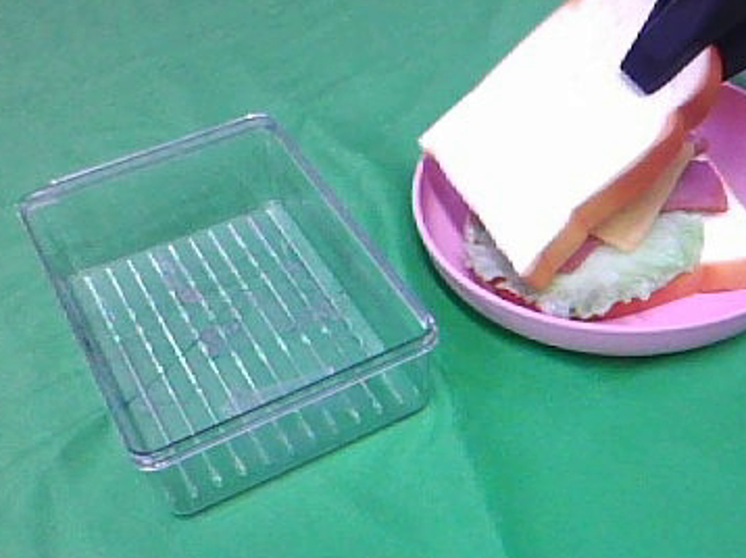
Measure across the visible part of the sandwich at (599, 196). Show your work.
Actual size ≈ 14.7 cm
Edge pixels: (544, 21), (635, 311)
Size in pixels = √((635 − 544)² + (311 − 21)²) = 304 px
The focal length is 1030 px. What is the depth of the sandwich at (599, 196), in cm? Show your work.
Distance from the camera = focal length × actual size ÷ size in pixels = 1030 × 14.7 ÷ 304 = 49.8 cm
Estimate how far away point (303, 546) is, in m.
0.417
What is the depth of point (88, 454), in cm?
45.2
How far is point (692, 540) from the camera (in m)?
0.413
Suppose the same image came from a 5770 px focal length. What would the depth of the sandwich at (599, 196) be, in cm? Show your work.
Distance from the camera = focal length × actual size ÷ size in pixels = 5770 × 14.7 ÷ 304 = 279.0 cm
